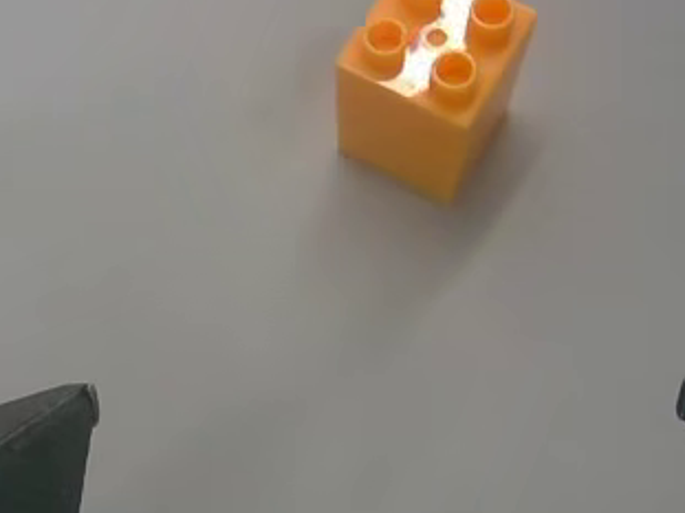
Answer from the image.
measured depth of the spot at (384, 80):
18.7 cm
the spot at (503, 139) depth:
21.4 cm
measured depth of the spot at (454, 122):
18.3 cm
